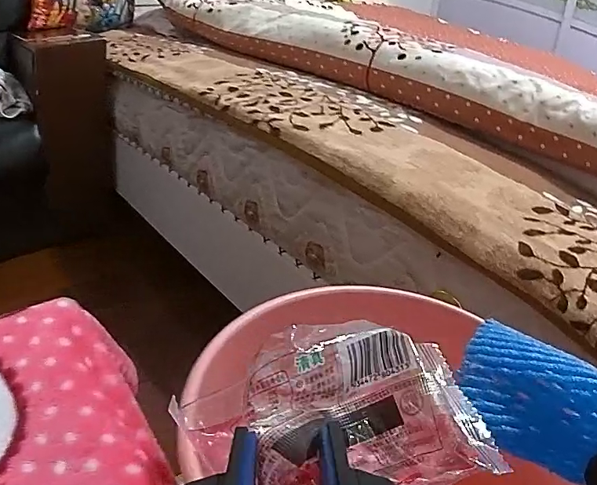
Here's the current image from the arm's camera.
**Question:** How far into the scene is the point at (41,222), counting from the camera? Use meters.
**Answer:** 1.094 m.

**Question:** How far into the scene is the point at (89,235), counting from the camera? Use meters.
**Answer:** 1.211 m.

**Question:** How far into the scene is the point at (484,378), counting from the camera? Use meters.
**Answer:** 0.165 m.

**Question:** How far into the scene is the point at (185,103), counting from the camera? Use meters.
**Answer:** 0.860 m.

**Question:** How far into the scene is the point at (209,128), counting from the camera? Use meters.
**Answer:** 0.831 m.

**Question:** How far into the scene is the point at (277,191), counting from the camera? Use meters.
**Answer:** 0.730 m.

